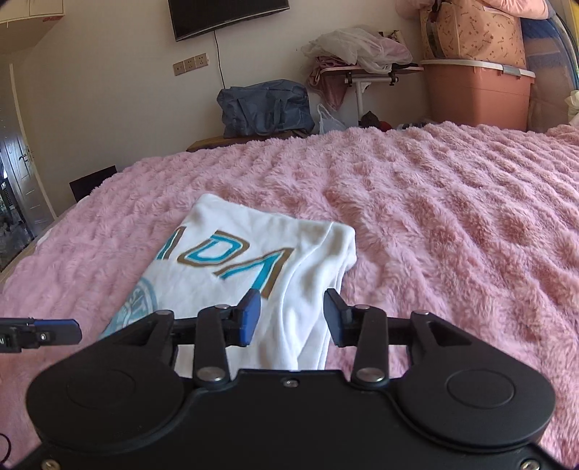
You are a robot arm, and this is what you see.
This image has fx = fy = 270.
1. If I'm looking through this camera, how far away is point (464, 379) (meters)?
0.047 meters
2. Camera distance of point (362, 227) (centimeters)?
32.9 centimeters
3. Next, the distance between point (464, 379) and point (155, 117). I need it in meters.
2.032 meters
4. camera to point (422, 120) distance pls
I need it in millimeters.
1295 millimeters
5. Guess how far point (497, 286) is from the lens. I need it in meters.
0.213 meters
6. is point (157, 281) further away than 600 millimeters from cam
no
